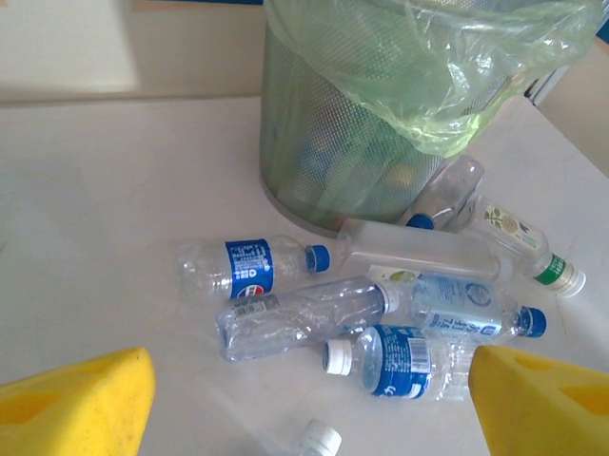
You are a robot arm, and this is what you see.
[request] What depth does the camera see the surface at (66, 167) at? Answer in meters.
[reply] about 0.454 meters
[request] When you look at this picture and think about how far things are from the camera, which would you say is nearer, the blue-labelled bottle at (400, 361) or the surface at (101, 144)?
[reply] the blue-labelled bottle at (400, 361)
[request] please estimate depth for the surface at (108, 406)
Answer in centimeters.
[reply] about 7.5 centimeters
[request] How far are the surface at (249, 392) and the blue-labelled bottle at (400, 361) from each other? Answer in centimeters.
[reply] about 13.8 centimeters
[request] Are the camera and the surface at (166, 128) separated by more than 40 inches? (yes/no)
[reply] no
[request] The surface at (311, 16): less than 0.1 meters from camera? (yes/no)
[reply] no
